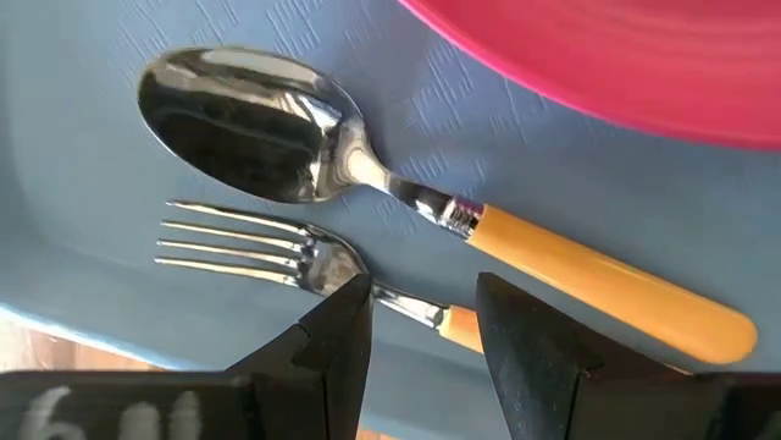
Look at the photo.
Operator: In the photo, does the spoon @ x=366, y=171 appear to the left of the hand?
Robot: yes
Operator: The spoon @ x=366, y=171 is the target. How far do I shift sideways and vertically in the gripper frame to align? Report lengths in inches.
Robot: left by 0.7in and up by 1.2in
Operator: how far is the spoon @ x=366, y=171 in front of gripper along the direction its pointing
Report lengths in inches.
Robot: 0.7in
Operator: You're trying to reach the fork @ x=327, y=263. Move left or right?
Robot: left
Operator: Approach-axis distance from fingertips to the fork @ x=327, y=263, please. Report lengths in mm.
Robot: 25mm
